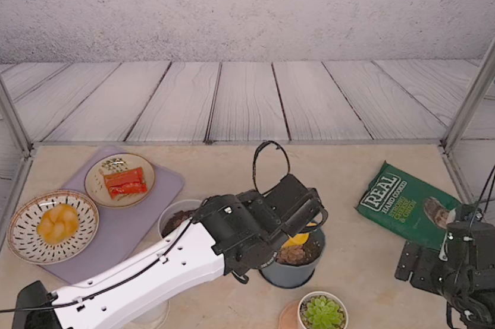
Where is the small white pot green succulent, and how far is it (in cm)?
(322, 315), 79.9 cm
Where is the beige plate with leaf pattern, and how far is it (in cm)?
(98, 192), 111.7 cm
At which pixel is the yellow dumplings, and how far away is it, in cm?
(57, 223), 102.1 cm
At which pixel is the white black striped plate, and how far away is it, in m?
(26, 241), 1.020 m
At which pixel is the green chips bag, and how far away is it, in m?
(410, 208), 1.051 m
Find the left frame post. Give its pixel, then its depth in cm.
(11, 113), 116.4 cm
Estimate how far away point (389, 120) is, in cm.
121.8
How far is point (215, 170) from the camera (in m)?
1.183
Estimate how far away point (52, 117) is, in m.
1.210
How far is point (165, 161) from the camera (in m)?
1.201
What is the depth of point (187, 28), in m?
1.013
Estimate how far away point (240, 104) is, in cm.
117.6
